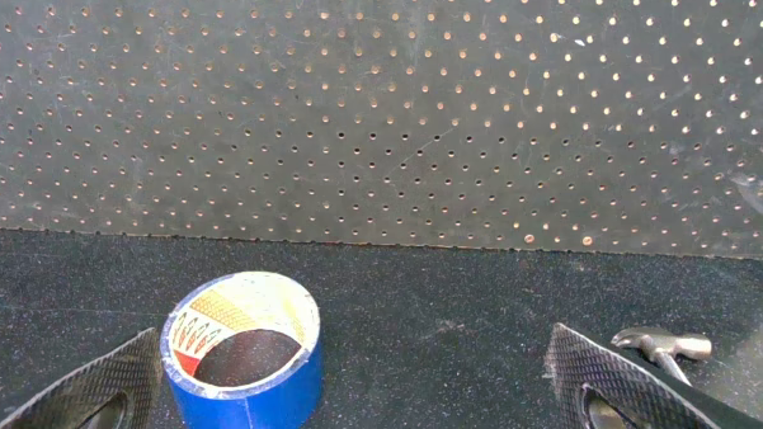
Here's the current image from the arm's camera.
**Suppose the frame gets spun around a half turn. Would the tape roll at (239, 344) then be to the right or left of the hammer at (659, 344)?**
right

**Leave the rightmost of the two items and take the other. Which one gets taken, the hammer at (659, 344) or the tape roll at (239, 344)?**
the tape roll

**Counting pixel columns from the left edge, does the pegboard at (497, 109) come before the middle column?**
no

